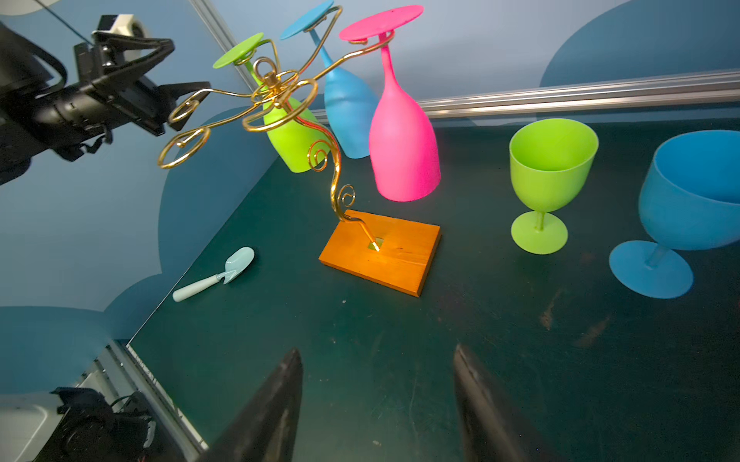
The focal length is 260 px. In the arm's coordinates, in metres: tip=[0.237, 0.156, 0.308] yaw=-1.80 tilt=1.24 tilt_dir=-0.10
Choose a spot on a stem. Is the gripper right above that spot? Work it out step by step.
Stem: at (653, 260)
Where the gripper would land: (461, 434)
Error right in the image ≈ 0.267 m
Error up in the image ≈ 0.144 m
Image right, in the arm's axes = (cos(yaw), sin(yaw)) = (cos(-1.80), sin(-1.80)) = (-0.227, -0.974)
Image up, in the arm's axes = (-sin(yaw), cos(yaw)) = (0.974, -0.227)
Move = error right * image right + error up * image up = 0.267 * (-0.227, -0.974) + 0.144 * (0.974, -0.227) = (0.080, -0.293) m
Goal = tip + move = (0.237, 0.156) + (0.080, -0.293) = (0.317, -0.137) m
Length of the move = sqrt(0.080^2 + (-0.293)^2) = 0.304 m
Lined up (within 0.02 m)? 0.304 >= 0.02, so no
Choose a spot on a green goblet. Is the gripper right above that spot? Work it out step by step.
Green goblet: at (553, 146)
Where the gripper would land: (461, 434)
Error right in the image ≈ 0.188 m
Error up in the image ≈ 0.251 m
Image right, in the arm's axes = (cos(yaw), sin(yaw)) = (cos(-1.80), sin(-1.80)) = (-0.227, -0.974)
Image up, in the arm's axes = (-sin(yaw), cos(yaw)) = (0.974, -0.227)
Move = error right * image right + error up * image up = 0.188 * (-0.227, -0.974) + 0.251 * (0.974, -0.227) = (0.202, -0.240) m
Goal = tip + move = (0.237, 0.156) + (0.202, -0.240) = (0.439, -0.084) m
Length of the move = sqrt(0.202^2 + (-0.240)^2) = 0.314 m
Lined up (within 0.02 m)? 0.314 >= 0.02, so no
